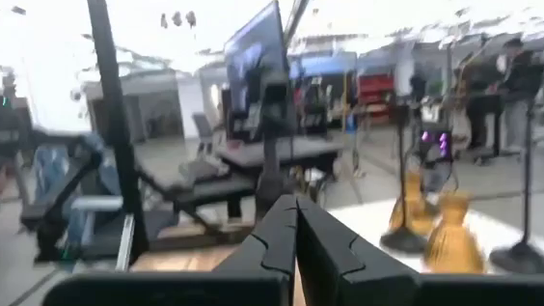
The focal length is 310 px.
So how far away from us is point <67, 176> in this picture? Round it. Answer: 0.9 m
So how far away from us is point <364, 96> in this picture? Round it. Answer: 5.1 m
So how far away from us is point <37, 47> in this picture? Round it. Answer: 3.5 m
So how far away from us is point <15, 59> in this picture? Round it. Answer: 3.4 m
